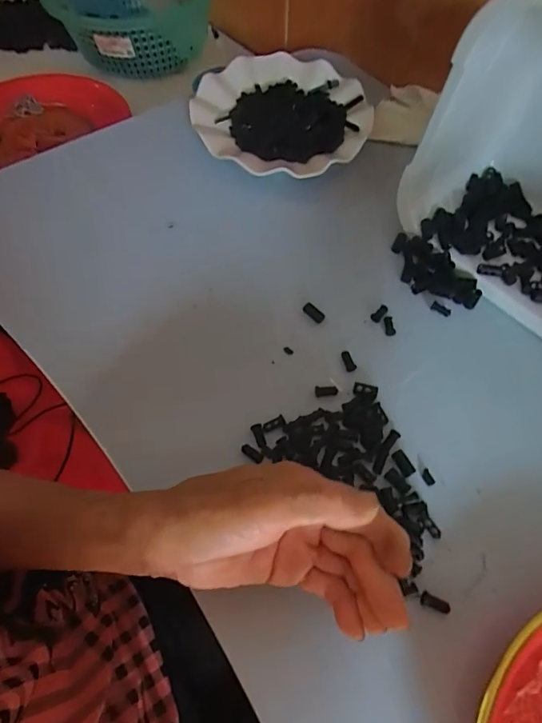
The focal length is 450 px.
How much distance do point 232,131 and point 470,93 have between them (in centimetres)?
22.9

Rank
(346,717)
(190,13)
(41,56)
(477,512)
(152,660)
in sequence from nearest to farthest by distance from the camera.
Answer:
(346,717) < (477,512) < (152,660) < (190,13) < (41,56)

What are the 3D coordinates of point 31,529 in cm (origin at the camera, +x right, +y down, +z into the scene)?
(-14.1, 9.9, 26.4)

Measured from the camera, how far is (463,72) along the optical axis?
30.7 centimetres

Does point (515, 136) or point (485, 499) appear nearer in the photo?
point (485, 499)

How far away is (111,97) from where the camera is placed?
604 millimetres

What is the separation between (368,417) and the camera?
0.325 meters

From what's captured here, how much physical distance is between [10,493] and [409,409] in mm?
271

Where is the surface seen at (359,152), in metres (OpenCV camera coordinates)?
(0.085, -0.202, 0.432)

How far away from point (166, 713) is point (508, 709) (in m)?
0.244

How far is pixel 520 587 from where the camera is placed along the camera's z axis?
0.884 feet

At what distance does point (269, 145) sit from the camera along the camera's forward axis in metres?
0.444

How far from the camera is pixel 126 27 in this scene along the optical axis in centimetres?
55.7

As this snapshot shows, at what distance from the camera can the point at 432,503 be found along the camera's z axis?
29.7 centimetres

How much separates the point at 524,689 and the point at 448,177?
37.6 centimetres

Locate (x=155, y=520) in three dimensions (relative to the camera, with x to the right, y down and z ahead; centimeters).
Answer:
(-5.8, 8.0, 22.5)

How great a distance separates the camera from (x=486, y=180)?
0.431 metres

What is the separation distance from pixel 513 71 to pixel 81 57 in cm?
66.5

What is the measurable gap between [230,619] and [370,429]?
0.497ft

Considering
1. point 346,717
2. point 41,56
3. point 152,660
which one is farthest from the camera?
point 41,56

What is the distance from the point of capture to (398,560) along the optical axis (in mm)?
228

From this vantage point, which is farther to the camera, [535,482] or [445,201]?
[445,201]

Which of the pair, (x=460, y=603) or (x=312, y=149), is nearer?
(x=460, y=603)
